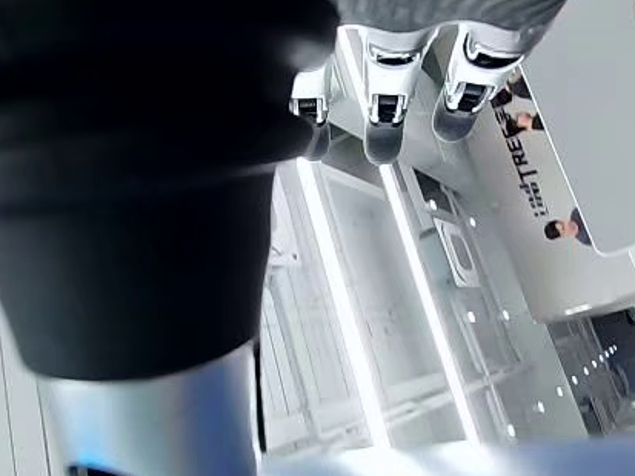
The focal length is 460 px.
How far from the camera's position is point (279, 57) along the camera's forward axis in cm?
6.3

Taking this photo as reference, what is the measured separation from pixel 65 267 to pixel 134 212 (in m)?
0.011

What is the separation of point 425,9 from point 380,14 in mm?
12

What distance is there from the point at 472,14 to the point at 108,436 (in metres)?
0.116

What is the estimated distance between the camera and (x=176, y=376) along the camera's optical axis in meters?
0.066

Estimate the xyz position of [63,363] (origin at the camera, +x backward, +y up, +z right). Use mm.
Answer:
(-64, -18, -36)

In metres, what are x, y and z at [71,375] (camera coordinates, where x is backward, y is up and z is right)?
(-0.064, -0.020, -0.035)

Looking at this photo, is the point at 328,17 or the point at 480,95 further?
the point at 480,95

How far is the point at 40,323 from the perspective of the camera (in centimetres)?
6.3

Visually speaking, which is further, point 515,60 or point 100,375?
point 515,60

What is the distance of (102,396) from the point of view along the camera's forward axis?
0.064 meters

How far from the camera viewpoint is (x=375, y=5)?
11.4cm

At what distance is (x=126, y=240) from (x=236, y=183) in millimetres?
17

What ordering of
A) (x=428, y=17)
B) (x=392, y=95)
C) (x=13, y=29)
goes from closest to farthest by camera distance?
(x=13, y=29)
(x=428, y=17)
(x=392, y=95)

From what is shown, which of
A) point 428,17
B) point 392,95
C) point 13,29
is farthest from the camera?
point 392,95

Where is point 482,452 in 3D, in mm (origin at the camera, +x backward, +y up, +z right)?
(-142, -68, 52)

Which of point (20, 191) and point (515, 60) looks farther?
point (515, 60)

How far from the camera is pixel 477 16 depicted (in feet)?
0.369

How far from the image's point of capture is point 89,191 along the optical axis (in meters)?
0.055

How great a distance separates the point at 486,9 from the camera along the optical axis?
10.9 cm

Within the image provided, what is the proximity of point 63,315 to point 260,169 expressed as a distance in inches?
1.31

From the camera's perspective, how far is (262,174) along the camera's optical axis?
7.0 cm

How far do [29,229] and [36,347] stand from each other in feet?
0.079
